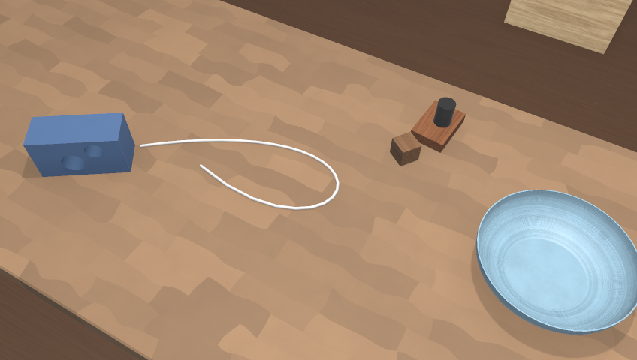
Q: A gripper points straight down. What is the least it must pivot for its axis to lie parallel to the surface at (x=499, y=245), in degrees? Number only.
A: 65
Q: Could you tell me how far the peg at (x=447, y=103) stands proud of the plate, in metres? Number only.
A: 0.032
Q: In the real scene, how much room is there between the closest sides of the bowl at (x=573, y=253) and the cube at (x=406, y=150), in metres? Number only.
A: 0.114
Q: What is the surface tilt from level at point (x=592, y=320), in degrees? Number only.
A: 35
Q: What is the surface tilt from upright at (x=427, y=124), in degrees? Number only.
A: 90
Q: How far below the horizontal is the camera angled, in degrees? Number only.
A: 52
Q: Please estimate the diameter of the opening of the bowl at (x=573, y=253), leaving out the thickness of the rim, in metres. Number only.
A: 0.158
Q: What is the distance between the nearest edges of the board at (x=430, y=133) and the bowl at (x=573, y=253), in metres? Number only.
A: 0.109
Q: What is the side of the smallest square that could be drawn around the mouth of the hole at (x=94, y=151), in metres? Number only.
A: 0.021
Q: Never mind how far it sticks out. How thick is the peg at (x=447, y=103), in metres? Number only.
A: 0.022
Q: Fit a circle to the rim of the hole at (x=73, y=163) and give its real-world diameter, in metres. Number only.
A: 0.026
